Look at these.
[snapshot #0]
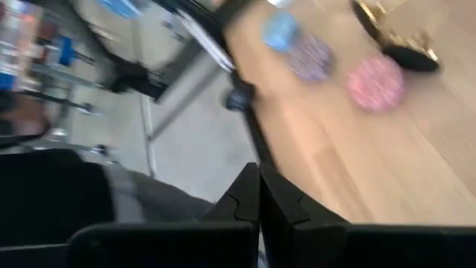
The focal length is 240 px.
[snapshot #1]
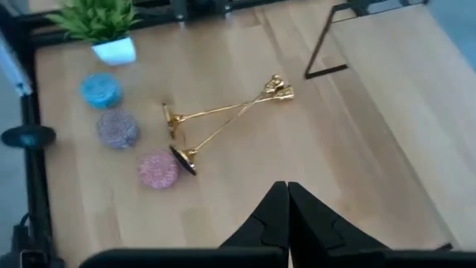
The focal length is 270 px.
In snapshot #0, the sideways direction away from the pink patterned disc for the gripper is left.
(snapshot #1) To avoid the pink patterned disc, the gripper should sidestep right.
